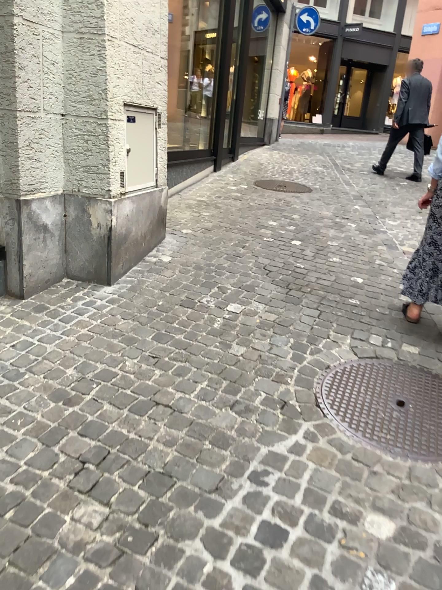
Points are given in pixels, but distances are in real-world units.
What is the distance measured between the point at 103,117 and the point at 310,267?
5.71ft

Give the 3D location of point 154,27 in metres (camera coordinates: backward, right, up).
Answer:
(-3.25, -0.44, 1.73)

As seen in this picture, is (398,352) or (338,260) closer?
(398,352)

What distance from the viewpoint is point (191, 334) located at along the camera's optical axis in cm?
259

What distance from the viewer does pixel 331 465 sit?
1.77m

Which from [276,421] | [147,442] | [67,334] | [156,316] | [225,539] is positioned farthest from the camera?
[156,316]

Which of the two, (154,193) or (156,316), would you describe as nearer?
(156,316)

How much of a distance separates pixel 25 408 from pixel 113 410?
0.35 metres

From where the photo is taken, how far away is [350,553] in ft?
4.73

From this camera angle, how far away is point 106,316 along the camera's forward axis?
271cm

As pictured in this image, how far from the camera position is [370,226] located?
4.79m

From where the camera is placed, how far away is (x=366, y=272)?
357cm

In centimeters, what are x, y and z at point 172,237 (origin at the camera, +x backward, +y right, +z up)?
(-395, -38, 41)

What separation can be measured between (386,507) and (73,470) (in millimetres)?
1057

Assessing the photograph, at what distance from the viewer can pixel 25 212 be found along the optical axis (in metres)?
2.70

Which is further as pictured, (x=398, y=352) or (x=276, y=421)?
(x=398, y=352)

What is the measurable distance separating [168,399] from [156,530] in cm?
66

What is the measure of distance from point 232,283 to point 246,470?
1.62m

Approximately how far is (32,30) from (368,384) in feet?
7.98

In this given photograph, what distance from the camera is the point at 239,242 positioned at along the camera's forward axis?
3965mm

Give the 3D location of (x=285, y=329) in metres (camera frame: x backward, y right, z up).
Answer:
(-2.68, 0.36, -0.23)

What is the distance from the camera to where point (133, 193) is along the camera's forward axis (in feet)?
10.2

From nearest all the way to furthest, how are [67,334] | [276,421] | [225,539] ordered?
[225,539], [276,421], [67,334]
